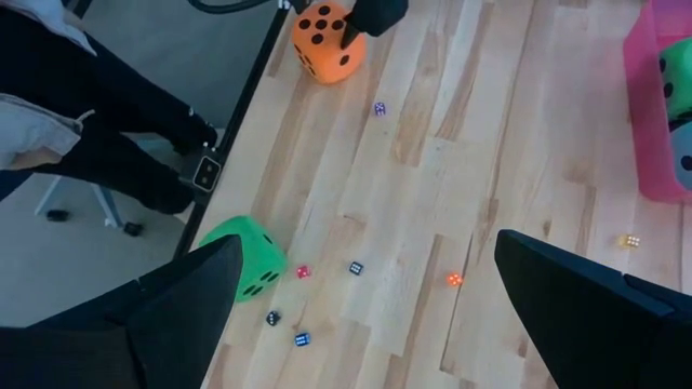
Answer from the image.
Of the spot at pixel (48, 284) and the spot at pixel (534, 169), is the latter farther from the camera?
Nope

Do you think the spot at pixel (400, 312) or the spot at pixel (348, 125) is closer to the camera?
The spot at pixel (400, 312)

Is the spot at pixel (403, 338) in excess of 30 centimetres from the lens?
Yep

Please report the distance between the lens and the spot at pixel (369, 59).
About 53.7 centimetres

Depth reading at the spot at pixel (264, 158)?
About 51.8 centimetres

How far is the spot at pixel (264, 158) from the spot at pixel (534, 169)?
About 36.9 centimetres

